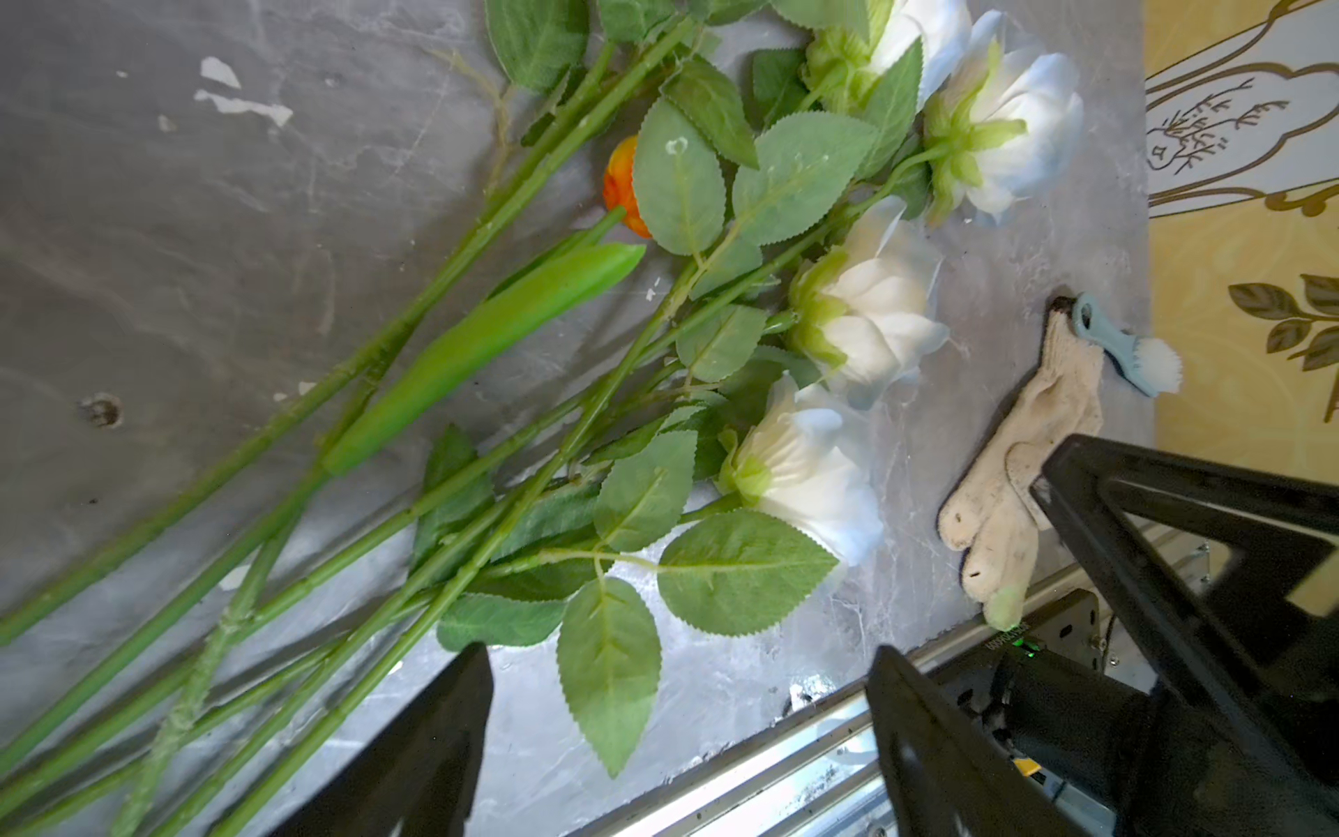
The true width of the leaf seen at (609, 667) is 32 millimetres.
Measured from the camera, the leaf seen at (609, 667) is 151 millimetres away.
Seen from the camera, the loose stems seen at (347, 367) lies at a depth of 150 millimetres.
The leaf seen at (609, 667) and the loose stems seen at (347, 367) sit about 123 millimetres from each other.
